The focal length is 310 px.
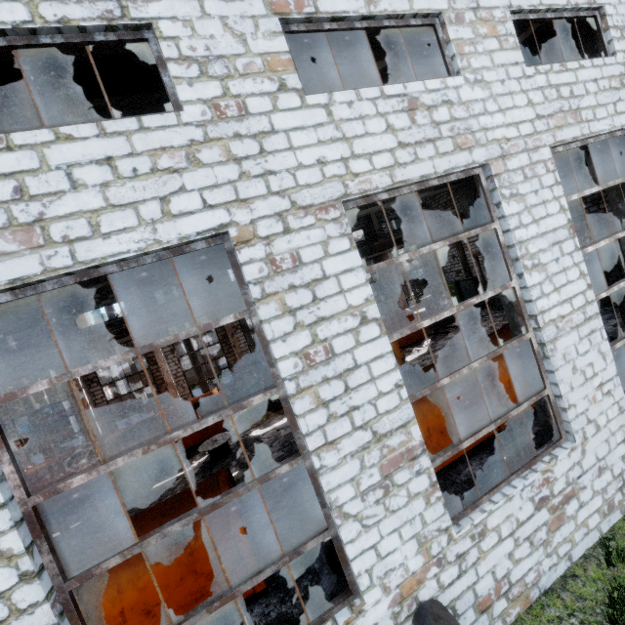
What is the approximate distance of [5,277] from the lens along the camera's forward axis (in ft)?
10.1

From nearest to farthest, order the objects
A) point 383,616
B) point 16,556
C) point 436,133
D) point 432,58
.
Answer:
point 16,556 < point 383,616 < point 436,133 < point 432,58

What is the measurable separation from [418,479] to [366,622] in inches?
74.8

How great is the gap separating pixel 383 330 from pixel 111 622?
7.08 meters

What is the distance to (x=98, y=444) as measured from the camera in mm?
15203

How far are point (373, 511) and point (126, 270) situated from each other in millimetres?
4380

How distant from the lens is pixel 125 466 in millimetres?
12750

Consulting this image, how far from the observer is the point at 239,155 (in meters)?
3.89

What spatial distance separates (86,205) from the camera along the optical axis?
131 inches

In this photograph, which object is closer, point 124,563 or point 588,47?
point 124,563

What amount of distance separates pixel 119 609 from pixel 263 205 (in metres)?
7.47

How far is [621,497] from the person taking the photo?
19.2 ft

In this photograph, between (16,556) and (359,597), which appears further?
(359,597)

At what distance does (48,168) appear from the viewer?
3242 millimetres

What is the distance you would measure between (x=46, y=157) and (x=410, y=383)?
28.2 ft

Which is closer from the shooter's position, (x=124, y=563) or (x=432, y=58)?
(x=124, y=563)

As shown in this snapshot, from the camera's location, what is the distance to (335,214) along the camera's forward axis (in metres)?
4.27

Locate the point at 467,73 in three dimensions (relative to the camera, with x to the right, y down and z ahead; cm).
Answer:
(258, -398, 520)

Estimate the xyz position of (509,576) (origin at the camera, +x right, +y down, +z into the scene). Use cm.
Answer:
(308, 414, 489)

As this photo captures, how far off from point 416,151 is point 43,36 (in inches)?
187

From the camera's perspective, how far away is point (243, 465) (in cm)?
1234

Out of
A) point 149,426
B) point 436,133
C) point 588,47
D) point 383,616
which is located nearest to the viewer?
point 383,616

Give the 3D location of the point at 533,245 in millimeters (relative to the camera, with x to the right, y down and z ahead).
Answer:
(3879, -1173, 5480)
